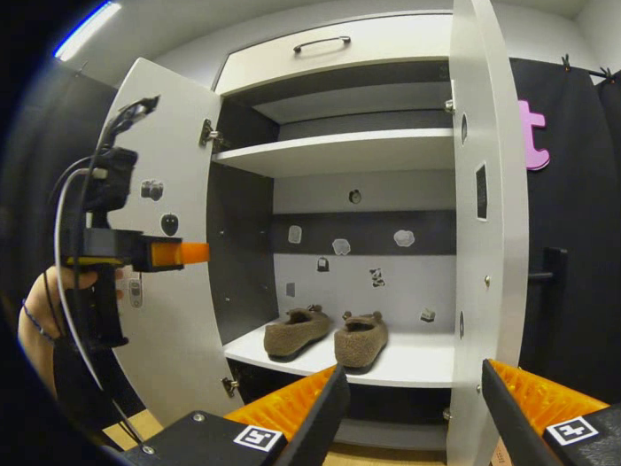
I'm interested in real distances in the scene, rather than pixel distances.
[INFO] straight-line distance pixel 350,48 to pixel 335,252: 23.6 in
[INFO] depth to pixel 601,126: 19.4 in
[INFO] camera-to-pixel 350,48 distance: 18.9 in
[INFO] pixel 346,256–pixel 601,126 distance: 39.8 in
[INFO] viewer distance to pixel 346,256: 31.2 in
